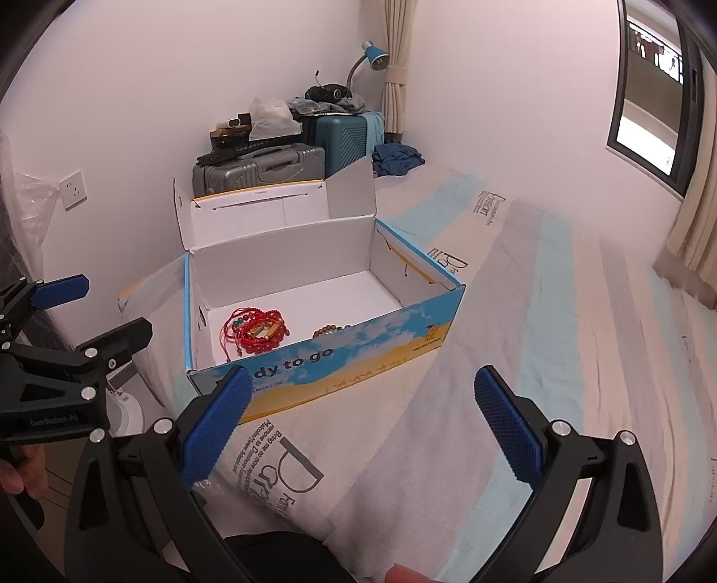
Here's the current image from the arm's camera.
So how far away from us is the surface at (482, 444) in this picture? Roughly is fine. Around 29 cm.
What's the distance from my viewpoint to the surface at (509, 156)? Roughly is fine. Around 99 cm.
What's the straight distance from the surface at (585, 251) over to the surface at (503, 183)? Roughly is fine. Around 48 cm.
